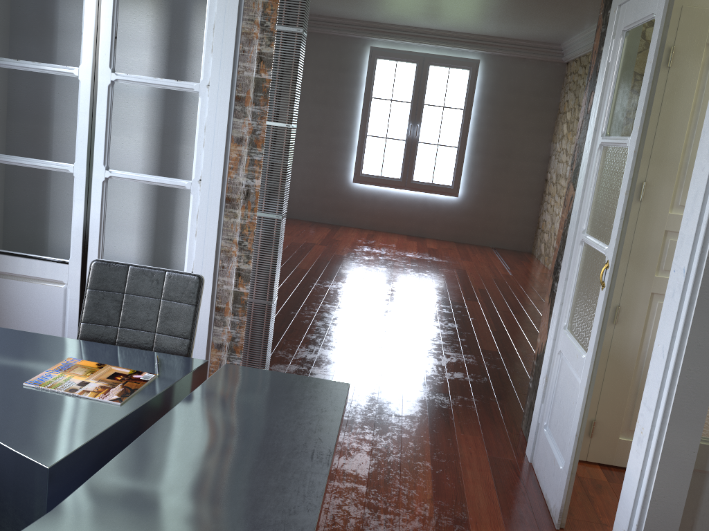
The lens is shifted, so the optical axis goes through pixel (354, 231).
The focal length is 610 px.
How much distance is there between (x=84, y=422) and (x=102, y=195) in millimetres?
1413

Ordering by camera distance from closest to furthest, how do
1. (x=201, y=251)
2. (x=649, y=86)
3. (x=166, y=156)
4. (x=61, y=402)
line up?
(x=61, y=402), (x=649, y=86), (x=201, y=251), (x=166, y=156)

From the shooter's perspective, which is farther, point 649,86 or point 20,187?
point 20,187

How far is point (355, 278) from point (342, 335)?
5.73ft

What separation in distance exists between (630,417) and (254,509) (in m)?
2.34

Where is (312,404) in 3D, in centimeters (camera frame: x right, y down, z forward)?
(-13, 54, 190)

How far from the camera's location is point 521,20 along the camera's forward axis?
7.27 metres

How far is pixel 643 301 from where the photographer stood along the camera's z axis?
9.66 ft

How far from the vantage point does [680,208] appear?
9.42ft

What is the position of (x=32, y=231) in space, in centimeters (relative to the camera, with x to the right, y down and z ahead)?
(-170, 0, 323)

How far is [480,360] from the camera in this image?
172 inches

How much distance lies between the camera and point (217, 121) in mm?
2677

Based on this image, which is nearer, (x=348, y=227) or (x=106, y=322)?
(x=106, y=322)

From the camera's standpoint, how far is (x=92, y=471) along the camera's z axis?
1.58 metres

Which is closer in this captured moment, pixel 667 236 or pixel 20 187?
pixel 667 236

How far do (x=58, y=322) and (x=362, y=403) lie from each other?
1636 millimetres

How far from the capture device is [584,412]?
245 centimetres

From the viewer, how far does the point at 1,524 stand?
1.51 m

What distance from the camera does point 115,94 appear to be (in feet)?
10.1

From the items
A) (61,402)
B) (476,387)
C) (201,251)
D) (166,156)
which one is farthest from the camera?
(476,387)

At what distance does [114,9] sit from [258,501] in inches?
86.1

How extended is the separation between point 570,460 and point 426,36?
7.28 m

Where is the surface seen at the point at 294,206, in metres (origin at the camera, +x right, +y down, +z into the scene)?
(-0.92, -0.38, 9.41)
